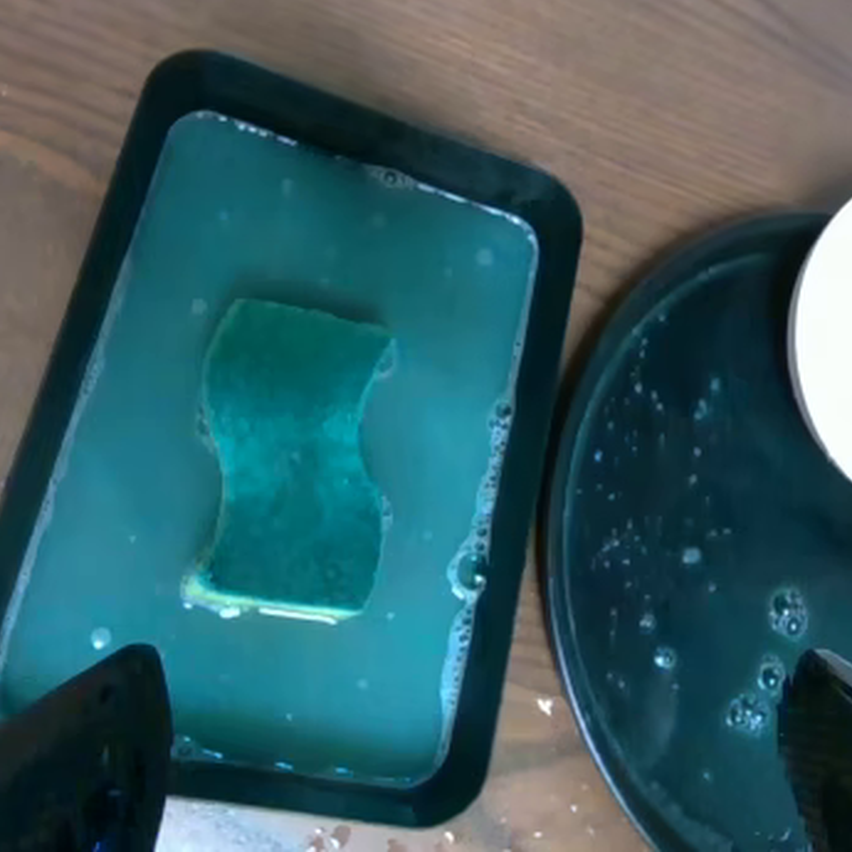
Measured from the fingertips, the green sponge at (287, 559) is 22.2 centimetres away.
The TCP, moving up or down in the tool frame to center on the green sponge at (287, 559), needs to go 11.3 centimetres down.
